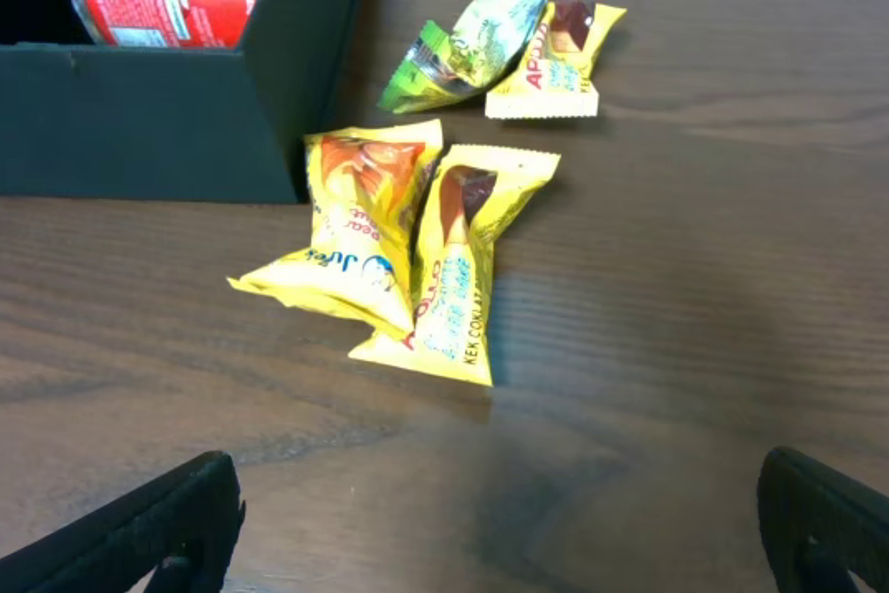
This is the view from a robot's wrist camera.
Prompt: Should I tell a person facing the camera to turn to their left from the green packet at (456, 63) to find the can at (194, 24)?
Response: No

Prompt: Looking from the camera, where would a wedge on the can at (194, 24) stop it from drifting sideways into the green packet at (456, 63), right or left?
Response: Right

